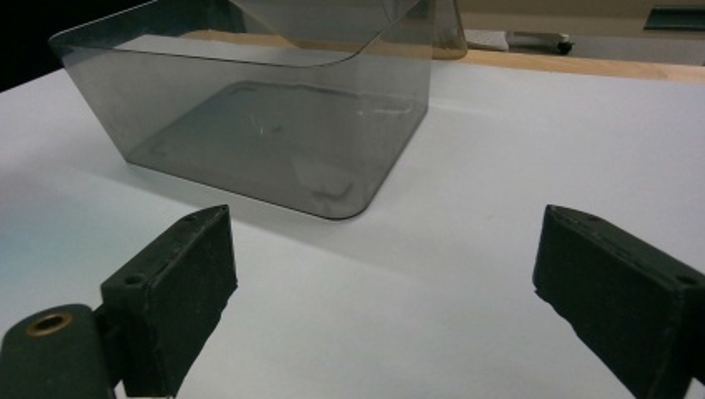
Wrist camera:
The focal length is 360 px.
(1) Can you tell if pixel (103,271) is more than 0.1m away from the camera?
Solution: Yes
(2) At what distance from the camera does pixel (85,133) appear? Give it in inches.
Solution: 13.5in
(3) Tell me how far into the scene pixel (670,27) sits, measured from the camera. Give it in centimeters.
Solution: 104.2cm
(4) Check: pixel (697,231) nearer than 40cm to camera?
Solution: Yes
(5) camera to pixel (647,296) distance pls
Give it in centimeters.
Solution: 6.6cm
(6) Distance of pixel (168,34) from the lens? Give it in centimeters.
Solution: 31.4cm
